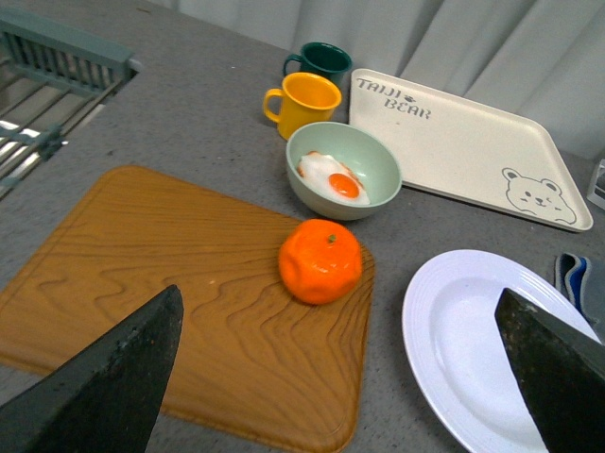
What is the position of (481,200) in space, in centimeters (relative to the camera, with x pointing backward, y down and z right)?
(-50.6, -4.3, 24.2)

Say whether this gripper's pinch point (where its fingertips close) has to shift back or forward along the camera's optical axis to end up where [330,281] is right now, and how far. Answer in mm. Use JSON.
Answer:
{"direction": "forward", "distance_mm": 210}

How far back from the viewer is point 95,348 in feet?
0.242

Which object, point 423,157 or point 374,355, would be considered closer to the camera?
point 374,355

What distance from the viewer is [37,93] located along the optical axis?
0.559 metres

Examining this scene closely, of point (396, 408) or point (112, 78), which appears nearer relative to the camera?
point (396, 408)

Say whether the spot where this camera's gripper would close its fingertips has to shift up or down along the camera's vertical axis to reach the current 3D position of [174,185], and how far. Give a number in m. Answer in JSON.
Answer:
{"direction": "up", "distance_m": 0.068}

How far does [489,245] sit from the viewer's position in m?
0.476

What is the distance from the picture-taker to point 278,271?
0.361m

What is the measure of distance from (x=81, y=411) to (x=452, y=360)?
356 millimetres

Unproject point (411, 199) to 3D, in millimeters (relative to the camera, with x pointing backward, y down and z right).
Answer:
(-494, -43, 144)

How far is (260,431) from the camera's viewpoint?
27.5 centimetres

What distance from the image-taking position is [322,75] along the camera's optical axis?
51.2 cm

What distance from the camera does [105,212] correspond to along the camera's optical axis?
1.168ft

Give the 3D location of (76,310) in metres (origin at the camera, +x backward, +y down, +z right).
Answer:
(-0.294, 0.061, -0.177)

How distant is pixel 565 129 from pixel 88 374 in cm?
81.0

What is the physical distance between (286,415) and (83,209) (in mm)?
261

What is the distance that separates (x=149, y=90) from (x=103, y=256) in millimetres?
280

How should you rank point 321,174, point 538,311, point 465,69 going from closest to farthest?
point 538,311 → point 321,174 → point 465,69

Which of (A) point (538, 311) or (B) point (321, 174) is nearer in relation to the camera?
(A) point (538, 311)

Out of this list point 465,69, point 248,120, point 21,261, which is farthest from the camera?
point 465,69

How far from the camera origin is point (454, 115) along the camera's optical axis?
0.647 meters

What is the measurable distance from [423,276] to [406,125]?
1.018 ft

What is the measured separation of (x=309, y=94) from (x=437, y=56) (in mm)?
268

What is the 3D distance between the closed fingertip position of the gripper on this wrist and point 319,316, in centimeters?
24.6

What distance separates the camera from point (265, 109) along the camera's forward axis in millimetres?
487

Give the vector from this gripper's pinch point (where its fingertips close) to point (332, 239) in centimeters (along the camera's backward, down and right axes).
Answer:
(-21.5, -1.3, 1.5)
